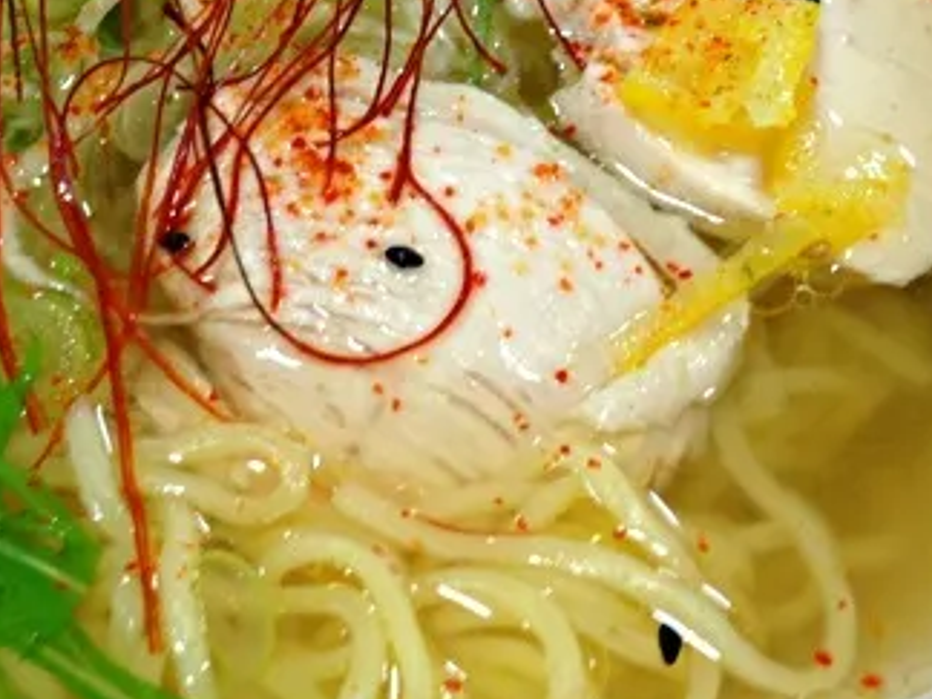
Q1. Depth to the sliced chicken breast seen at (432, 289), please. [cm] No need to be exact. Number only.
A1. 24

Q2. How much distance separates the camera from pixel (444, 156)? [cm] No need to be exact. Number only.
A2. 25

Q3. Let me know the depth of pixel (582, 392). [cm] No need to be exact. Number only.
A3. 24

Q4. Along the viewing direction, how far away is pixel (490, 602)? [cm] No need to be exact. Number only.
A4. 24

